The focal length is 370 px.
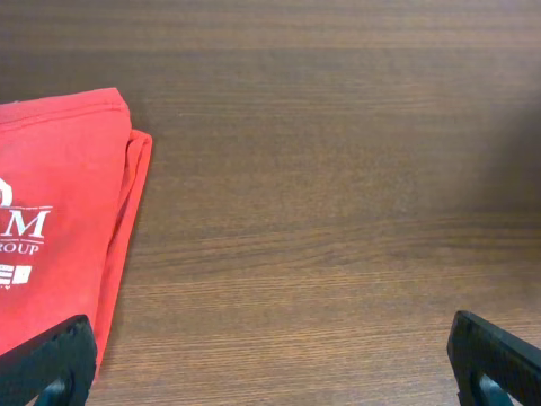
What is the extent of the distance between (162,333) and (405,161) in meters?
0.287

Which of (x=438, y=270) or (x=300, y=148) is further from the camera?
(x=300, y=148)

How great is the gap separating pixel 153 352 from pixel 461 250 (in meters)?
0.286

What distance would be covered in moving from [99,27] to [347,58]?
0.996 feet

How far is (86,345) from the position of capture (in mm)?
92

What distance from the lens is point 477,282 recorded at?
329 mm

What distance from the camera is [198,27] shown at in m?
0.454

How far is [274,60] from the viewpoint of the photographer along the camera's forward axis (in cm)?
43.8

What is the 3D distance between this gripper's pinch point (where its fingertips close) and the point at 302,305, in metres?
0.223

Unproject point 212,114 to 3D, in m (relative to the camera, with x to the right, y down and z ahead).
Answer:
(-0.062, -0.095, 0.395)

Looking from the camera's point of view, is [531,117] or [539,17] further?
[539,17]

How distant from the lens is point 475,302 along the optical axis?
320 millimetres

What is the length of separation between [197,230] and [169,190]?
5.1cm

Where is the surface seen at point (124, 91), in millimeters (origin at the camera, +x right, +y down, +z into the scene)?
(-160, -122, 401)

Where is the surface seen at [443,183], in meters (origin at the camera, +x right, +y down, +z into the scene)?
(0.179, -0.020, 0.375)

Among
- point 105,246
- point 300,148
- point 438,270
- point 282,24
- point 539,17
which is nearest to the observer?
point 105,246

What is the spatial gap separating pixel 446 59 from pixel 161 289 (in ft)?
1.419

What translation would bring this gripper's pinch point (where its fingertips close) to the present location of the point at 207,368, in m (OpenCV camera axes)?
(-0.049, 0.094, 0.188)

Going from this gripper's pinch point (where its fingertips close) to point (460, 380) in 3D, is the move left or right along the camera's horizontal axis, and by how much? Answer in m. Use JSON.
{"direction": "right", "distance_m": 0.048}

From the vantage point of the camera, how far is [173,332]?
0.962 feet

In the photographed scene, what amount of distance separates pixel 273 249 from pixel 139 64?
26.8 centimetres

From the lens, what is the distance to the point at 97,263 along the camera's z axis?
29.3 cm

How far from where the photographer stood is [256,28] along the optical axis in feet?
1.510

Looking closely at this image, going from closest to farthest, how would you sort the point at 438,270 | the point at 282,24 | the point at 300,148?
1. the point at 438,270
2. the point at 300,148
3. the point at 282,24

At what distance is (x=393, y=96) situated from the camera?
0.425 m

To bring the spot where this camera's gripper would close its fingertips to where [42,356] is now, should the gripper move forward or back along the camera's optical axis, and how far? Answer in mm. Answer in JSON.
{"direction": "back", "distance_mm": 20}

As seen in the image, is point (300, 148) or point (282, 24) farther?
point (282, 24)
